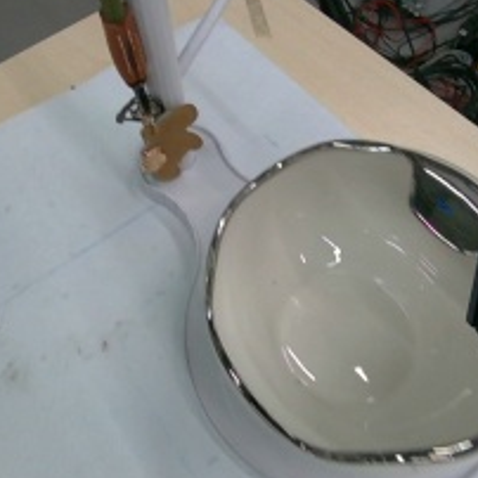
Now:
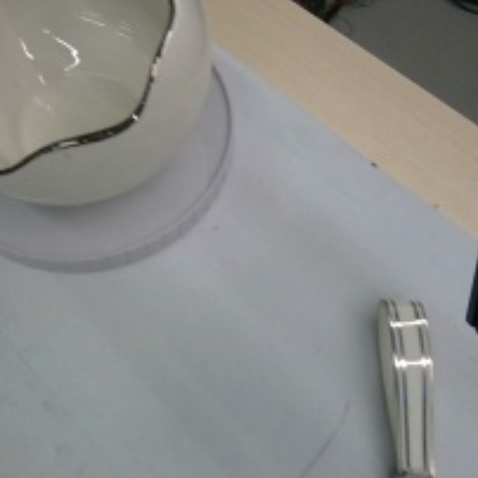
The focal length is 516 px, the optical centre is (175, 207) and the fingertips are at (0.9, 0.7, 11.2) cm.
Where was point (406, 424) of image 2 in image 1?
out of view
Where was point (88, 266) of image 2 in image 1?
out of view
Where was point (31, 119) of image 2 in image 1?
[289, 324]
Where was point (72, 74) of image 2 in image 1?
[331, 272]
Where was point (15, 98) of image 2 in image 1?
[272, 296]
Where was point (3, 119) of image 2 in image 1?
[261, 321]
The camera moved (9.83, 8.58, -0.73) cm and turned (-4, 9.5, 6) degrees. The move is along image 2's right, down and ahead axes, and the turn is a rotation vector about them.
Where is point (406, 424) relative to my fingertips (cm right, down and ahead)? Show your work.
Same point in image 1: out of view, so can't triangulate
Depth by eye ~ 22.7 cm
Right of the camera ~ 10.3 cm
Down from the camera ~ 9.7 cm
From the fingertips = (right, down, depth) - fingertips = (10.3, 9.7, 22.7) - (0.9, 0.7, 11.2) = (9.4, 9.0, 11.5) cm
Would closing now pinch that exact spot? no
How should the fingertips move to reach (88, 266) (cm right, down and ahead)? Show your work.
Same point in image 1: out of view, so can't triangulate
Depth by eye ~ 25.7 cm
Right of the camera = (x - centre x) * depth / focal length = (88 - 175) * 25.7 / 516 = -4.3 cm
Down from the camera = (y - centre y) * depth / focal length = (266 - 207) * 25.7 / 516 = 2.9 cm
From the fingertips = (right, down, depth) - fingertips = (-4.3, 2.9, 25.7) - (0.9, 0.7, 11.2) = (-5.2, 2.2, 14.5) cm
Would closing now pinch that exact spot? no
